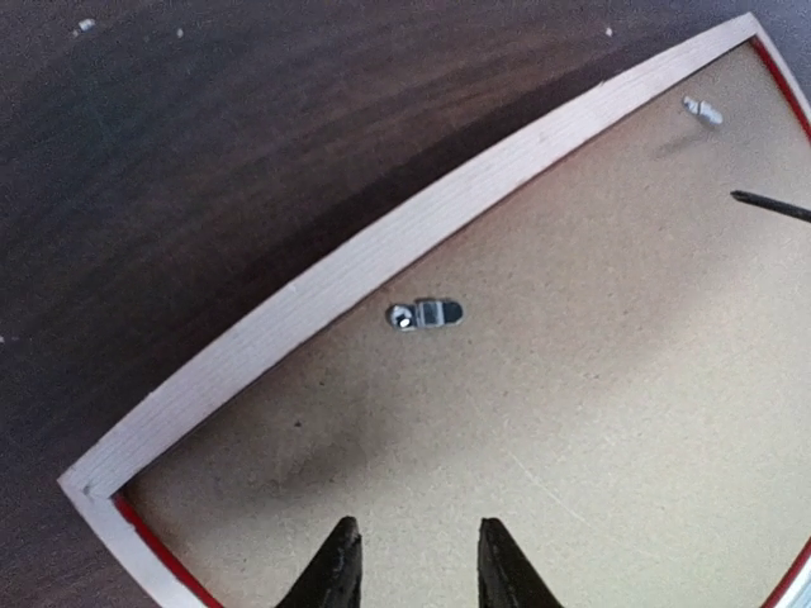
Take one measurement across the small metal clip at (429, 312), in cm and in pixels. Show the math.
Physical size ≈ 2.3 cm
Endpoints: (388, 318), (461, 309)
Size in pixels = √((461 - 388)² + (318 - 309)²) = 74 px
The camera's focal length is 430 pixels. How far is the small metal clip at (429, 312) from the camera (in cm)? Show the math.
Distance = focal length × physical size / size in pixels = 430 × 2.3 / 74 = 13.4 cm
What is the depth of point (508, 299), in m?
0.141
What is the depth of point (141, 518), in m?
0.115
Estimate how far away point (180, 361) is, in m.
0.130
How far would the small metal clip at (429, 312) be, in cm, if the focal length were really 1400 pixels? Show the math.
Distance = focal length × physical size / size in pixels = 1400 × 2.3 / 74 = 43.5 cm
